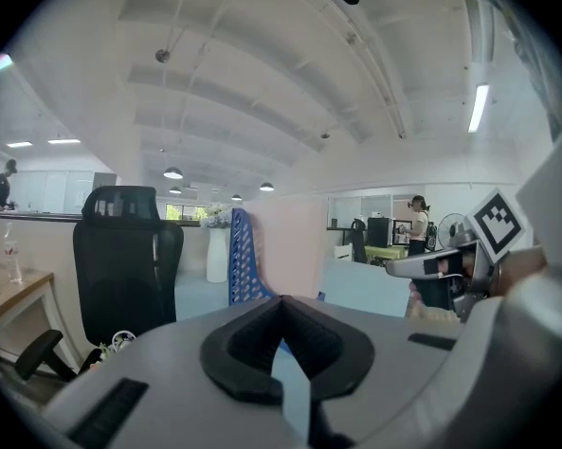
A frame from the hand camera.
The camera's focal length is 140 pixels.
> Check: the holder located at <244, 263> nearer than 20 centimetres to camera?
no
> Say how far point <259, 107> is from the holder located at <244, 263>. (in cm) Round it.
362 centimetres
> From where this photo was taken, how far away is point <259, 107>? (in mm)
2674 millimetres
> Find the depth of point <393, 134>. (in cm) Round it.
272 centimetres
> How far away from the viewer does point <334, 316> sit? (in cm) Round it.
7 centimetres
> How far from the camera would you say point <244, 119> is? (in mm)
2974 millimetres
